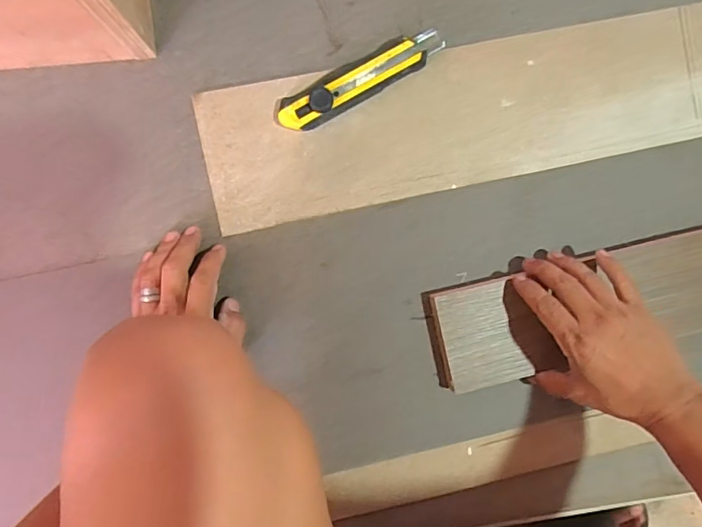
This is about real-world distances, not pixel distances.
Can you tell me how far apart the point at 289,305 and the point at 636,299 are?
296 millimetres

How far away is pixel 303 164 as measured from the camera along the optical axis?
46.4 centimetres

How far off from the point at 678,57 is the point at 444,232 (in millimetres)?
288

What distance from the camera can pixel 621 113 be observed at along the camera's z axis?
482 millimetres

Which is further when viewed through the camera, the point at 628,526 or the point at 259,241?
the point at 628,526

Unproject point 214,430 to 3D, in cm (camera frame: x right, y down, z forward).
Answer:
(-6.7, 8.2, 24.7)

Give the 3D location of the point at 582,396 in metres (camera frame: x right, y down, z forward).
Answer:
(0.192, 0.110, 0.416)

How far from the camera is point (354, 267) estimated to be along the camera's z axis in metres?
0.47

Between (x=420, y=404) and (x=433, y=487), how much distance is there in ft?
0.27

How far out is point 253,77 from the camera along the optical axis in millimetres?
463

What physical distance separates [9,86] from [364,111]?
0.31 meters

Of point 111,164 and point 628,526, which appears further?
point 628,526

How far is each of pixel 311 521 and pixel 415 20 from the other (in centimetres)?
42.4

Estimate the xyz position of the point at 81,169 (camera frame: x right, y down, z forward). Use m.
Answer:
(-0.244, -0.085, 0.457)

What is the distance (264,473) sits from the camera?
0.860ft

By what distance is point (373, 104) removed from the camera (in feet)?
1.53

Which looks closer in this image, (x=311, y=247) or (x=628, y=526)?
(x=311, y=247)

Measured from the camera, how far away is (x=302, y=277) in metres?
0.47

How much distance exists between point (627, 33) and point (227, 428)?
0.50m

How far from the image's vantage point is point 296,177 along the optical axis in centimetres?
46.4

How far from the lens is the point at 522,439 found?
0.48 m
